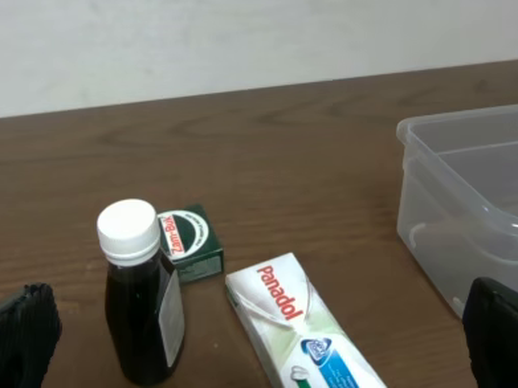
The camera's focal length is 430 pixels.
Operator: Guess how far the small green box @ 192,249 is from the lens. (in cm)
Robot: I'd estimate 31.3 cm.
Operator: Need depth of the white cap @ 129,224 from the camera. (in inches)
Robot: Approximately 8.1 in.
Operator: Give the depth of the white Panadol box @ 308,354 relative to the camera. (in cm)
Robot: Close to 23.3 cm.
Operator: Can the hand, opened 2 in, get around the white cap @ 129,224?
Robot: yes
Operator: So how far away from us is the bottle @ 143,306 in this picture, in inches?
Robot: About 8.6 in.
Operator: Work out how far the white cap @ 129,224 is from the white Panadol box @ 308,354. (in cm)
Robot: It's about 12.0 cm.
